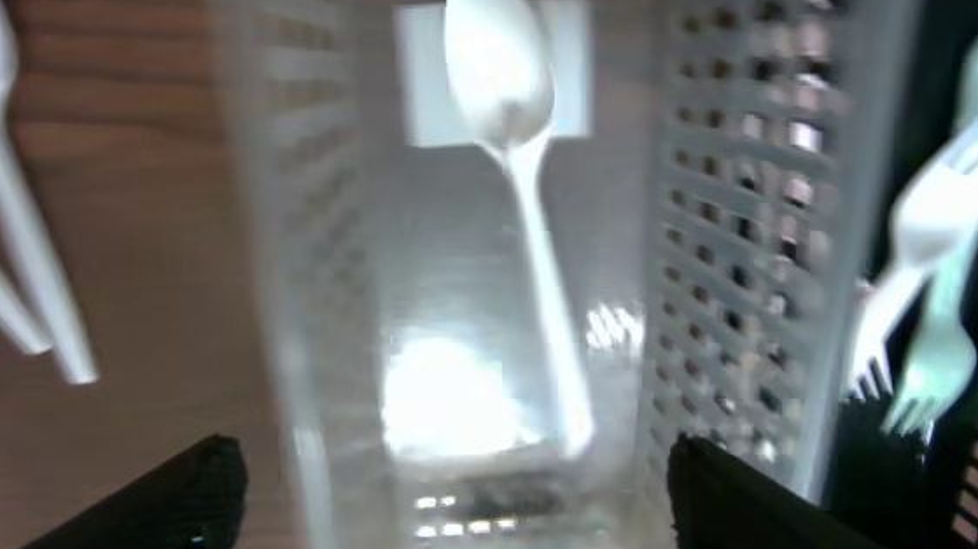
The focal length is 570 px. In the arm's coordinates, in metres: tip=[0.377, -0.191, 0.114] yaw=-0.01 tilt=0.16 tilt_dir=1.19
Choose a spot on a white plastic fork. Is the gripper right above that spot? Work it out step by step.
White plastic fork: at (949, 198)
Going straight down, the gripper lands at: (428, 259)
Offset right in the image ≈ 0.183 m
Offset up in the image ≈ 0.026 m
Image right, in the arm's axes = (cos(yaw), sin(yaw)) = (cos(-0.01), sin(-0.01)) = (1.000, -0.010)
Image up, in the arm's axes = (-sin(yaw), cos(yaw)) = (0.010, 1.000)
Move = offset right * image right + offset up * image up = 0.183 * (1.000, -0.010) + 0.026 * (0.010, 1.000) = (0.183, 0.024) m
New position = tip + move = (0.377, -0.191) + (0.183, 0.024) = (0.560, -0.167) m
Length of the move = sqrt(0.183^2 + 0.024^2) = 0.185 m
Lined up (within 0.02 m)? 0.185 >= 0.02, so no
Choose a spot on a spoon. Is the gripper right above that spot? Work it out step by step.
Spoon: at (499, 65)
Going straight down, the gripper lands at: (428, 259)
Offset right in the image ≈ 0.023 m
Offset up in the image ≈ 0.067 m
Image right, in the arm's axes = (cos(yaw), sin(yaw)) = (cos(-0.01), sin(-0.01)) = (1.000, -0.010)
Image up, in the arm's axes = (-sin(yaw), cos(yaw)) = (0.010, 1.000)
Move = offset right * image right + offset up * image up = 0.023 * (1.000, -0.010) + 0.067 * (0.010, 1.000) = (0.024, 0.067) m
New position = tip + move = (0.377, -0.191) + (0.024, 0.067) = (0.401, -0.124) m
Length of the move = sqrt(0.024^2 + 0.067^2) = 0.071 m
Lined up (within 0.02 m)? 0.071 >= 0.02, so no
